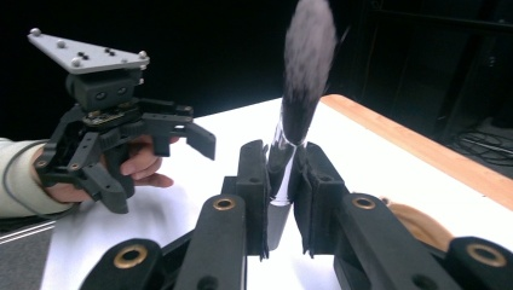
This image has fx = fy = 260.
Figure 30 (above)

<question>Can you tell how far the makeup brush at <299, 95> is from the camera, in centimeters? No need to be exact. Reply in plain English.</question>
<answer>In this image, the depth of the makeup brush at <299, 95> is roughly 6cm.</answer>
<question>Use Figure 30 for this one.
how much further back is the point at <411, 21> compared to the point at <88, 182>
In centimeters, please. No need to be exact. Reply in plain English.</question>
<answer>Depth-wise, the point at <411, 21> exceeds the point at <88, 182> by 92cm.</answer>
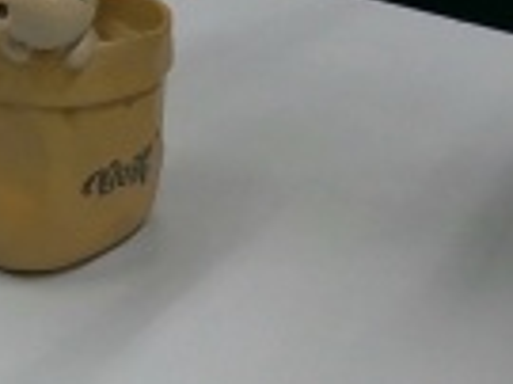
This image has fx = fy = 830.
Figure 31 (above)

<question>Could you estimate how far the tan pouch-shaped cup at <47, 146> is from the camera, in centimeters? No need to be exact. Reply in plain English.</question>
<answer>The camera depth at the tan pouch-shaped cup at <47, 146> is 25cm.</answer>
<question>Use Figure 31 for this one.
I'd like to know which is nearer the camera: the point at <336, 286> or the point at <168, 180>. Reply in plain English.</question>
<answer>Between the point at <336, 286> and the point at <168, 180>, the lens is nearest to the point at <336, 286>.</answer>
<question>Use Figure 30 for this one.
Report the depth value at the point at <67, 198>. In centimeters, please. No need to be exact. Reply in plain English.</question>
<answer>Relative to the camera, the point at <67, 198> sits at a depth of 30cm.</answer>
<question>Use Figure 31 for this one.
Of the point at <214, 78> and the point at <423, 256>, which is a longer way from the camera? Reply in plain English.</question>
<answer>Between the point at <214, 78> and the point at <423, 256>, the greater distance from the camera belongs to the point at <214, 78>.</answer>
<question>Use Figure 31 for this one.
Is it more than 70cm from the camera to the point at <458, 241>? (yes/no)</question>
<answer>no</answer>
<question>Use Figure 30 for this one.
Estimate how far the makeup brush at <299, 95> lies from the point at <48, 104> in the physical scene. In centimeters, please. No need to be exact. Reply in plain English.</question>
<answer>Going straight from the point at <48, 104> to the makeup brush at <299, 95> covers 97cm.</answer>
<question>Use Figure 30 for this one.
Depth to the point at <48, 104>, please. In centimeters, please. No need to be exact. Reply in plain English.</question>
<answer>Looking through the camera, the point at <48, 104> is about 79cm away.</answer>
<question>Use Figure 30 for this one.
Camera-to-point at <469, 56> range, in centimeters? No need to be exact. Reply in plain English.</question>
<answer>Seen from the camera, the point at <469, 56> lies at a depth of 118cm.</answer>
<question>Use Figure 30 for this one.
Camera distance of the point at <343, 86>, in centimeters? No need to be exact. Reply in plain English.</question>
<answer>The point at <343, 86> appears at a camera distance of 146cm.</answer>
